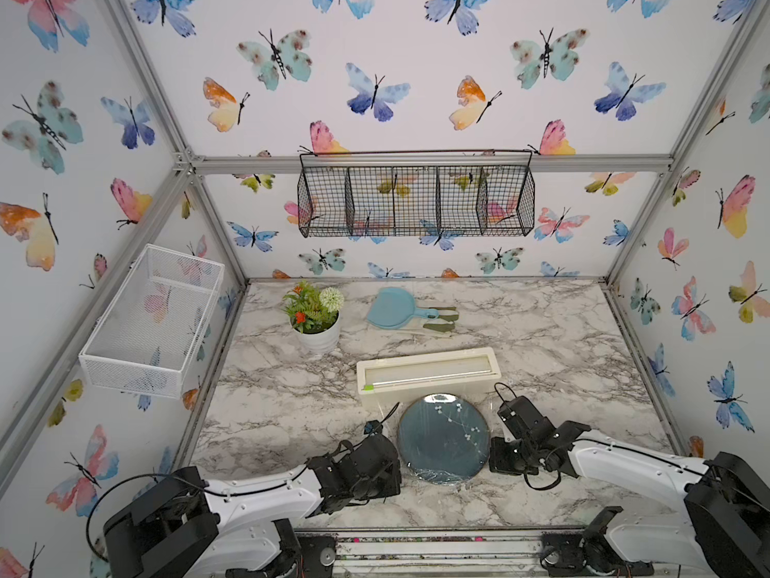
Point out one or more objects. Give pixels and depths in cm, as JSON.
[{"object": "potted flower plant", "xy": [314, 314], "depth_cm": 90.4}]
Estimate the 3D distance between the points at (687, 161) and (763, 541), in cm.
83.9
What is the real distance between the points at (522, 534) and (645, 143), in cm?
93.4
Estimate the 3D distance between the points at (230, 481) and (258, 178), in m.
0.774
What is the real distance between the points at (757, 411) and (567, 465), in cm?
47.7
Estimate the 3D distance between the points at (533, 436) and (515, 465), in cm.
11.0
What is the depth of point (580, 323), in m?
1.129
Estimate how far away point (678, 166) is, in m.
0.942
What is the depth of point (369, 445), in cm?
66.1
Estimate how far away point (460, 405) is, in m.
0.933
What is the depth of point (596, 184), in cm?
102.2
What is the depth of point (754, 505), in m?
0.459
